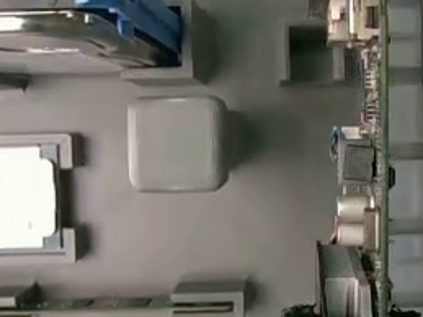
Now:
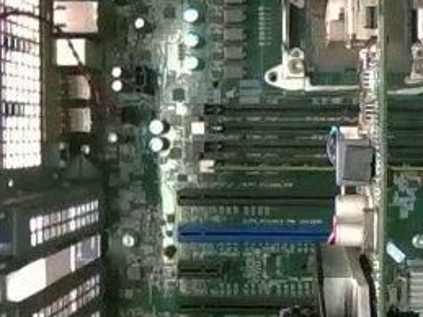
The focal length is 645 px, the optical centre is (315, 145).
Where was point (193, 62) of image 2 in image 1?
out of view
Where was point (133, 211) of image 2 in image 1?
out of view
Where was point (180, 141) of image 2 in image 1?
out of view
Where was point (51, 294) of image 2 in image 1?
out of view
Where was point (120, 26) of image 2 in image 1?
out of view
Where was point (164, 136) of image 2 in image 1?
out of view
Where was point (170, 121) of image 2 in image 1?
out of view
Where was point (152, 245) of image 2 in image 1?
out of view
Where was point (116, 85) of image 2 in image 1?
out of view
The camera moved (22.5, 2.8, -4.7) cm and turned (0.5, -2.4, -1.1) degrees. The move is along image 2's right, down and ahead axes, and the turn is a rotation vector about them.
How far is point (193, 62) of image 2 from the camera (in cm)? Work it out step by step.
In image 1: out of view, so can't triangulate
Estimated depth ≈ 35.5 cm
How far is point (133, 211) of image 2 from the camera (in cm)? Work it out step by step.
In image 1: out of view, so can't triangulate
Estimated depth ≈ 36.5 cm
